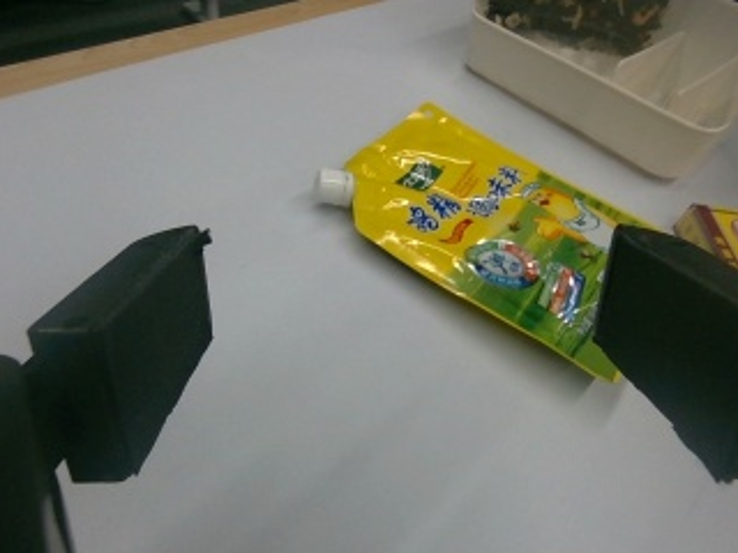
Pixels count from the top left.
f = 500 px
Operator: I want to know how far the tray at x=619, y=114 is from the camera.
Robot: 0.373 m
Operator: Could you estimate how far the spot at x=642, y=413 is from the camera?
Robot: 0.249 m
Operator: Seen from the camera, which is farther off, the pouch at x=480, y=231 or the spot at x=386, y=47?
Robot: The spot at x=386, y=47
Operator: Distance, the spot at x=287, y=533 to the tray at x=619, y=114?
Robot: 0.361 m
